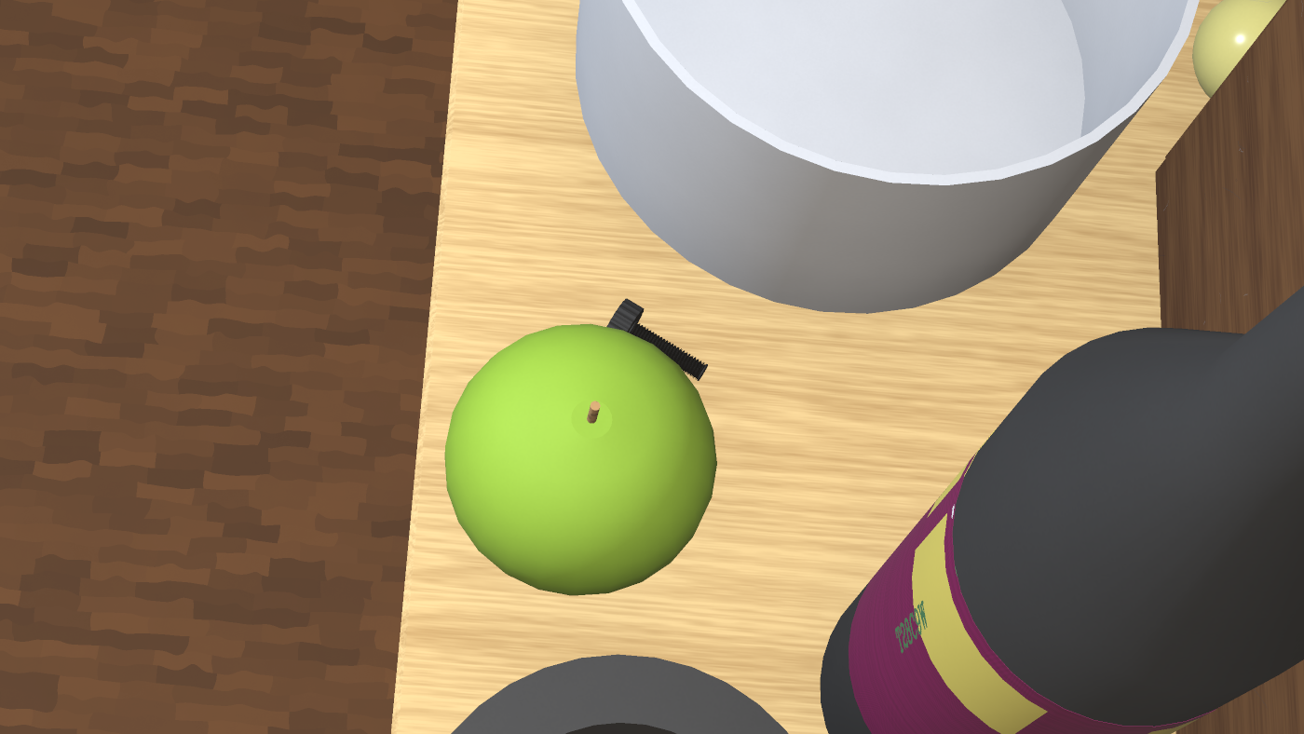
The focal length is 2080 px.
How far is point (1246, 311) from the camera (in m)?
0.569
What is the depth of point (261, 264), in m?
1.327
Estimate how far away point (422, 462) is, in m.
0.596
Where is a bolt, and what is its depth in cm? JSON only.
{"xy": [630, 323], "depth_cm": 60.3}
